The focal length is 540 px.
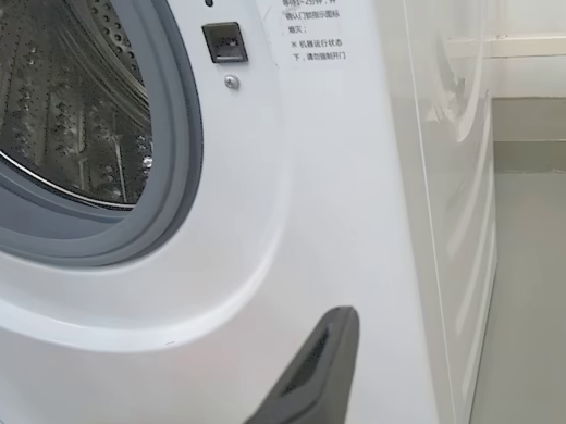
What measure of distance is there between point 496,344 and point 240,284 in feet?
1.259

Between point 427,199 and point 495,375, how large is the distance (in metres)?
0.353

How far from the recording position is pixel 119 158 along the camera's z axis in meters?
0.721

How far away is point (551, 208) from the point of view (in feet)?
2.786

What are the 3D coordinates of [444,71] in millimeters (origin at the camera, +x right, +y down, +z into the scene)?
(113, -102, 376)

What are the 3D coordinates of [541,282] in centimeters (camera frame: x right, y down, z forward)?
(36.1, 10.0, 70.6)

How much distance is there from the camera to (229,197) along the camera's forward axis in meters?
0.379

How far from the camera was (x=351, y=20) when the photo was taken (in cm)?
26.3

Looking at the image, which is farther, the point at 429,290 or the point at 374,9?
the point at 429,290

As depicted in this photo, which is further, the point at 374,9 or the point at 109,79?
the point at 109,79

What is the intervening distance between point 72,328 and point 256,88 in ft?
1.018

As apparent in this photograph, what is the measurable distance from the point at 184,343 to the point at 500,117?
2.722 feet

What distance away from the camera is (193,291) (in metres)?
0.444

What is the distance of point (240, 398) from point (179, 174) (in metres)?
0.203

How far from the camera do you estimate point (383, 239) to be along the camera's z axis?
0.323m

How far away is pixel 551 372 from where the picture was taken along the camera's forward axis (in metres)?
0.570

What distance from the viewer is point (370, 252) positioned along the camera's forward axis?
1.092ft

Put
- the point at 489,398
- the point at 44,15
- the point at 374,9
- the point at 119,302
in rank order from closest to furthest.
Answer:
1. the point at 374,9
2. the point at 119,302
3. the point at 489,398
4. the point at 44,15

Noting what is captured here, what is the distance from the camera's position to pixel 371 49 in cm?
26.6

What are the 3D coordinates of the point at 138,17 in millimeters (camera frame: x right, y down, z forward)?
(-74, -105, 327)

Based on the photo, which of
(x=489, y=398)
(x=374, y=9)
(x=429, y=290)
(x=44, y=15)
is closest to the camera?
(x=374, y=9)

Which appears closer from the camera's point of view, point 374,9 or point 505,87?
point 374,9

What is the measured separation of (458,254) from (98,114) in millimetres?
489
